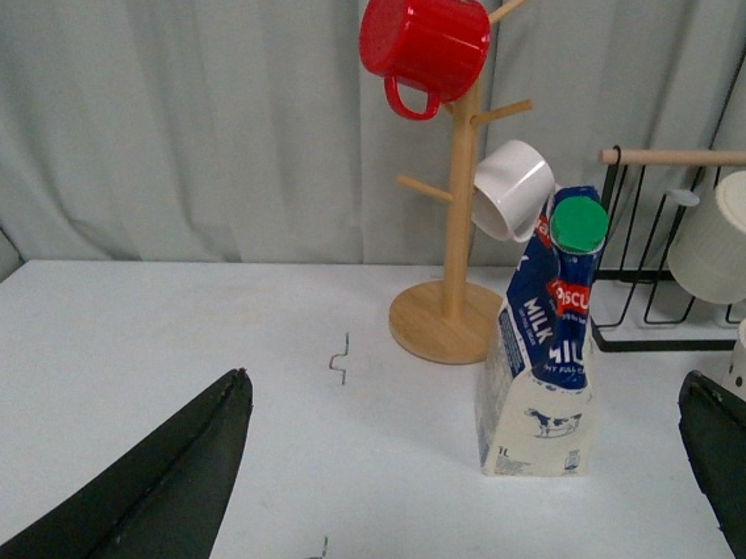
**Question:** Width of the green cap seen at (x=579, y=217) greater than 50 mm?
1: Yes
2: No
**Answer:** 2

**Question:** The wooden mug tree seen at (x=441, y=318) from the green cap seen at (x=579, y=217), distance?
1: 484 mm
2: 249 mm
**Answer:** 2

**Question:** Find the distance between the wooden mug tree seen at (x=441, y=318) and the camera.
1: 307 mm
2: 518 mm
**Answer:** 2

